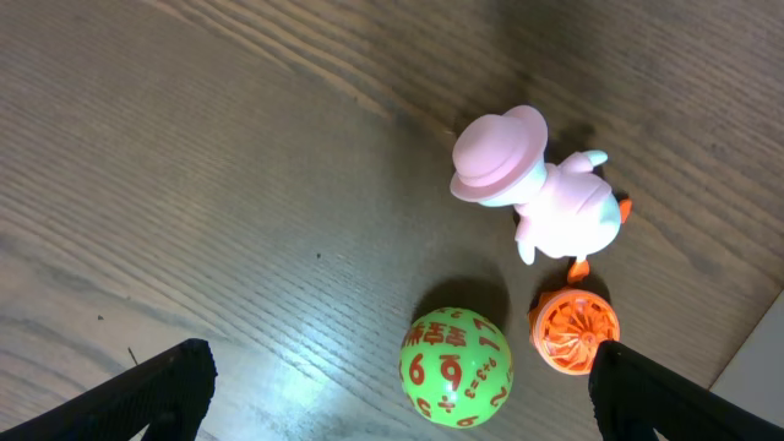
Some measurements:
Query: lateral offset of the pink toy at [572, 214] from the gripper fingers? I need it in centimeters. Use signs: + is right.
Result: +10.1
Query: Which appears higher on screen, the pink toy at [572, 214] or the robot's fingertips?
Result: the pink toy at [572, 214]
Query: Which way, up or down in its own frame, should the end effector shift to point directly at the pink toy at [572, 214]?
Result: down
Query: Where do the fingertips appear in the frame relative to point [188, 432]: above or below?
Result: above
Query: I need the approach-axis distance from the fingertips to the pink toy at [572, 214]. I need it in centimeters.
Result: 13.0
